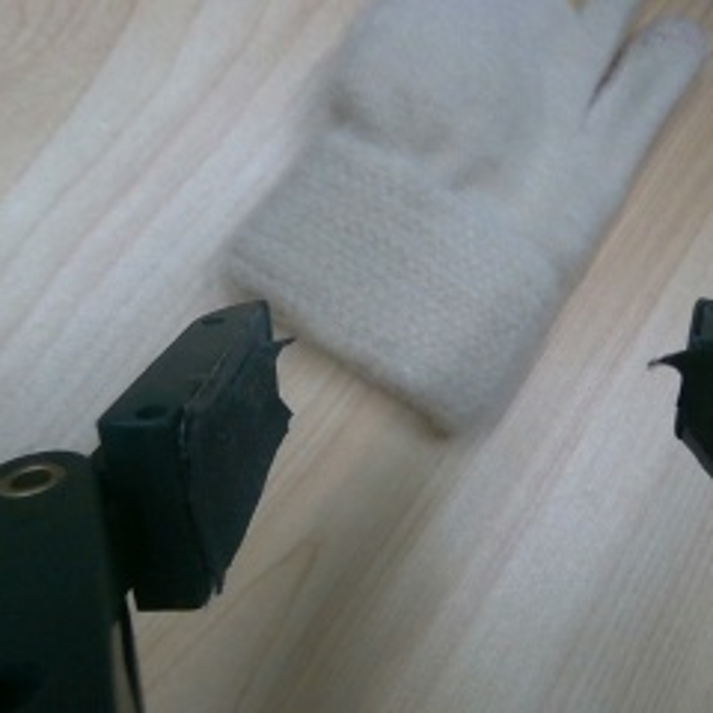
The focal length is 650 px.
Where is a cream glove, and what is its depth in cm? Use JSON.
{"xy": [411, 248], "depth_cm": 16.0}
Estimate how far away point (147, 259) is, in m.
0.162
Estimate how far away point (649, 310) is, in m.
0.191
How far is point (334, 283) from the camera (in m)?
0.156
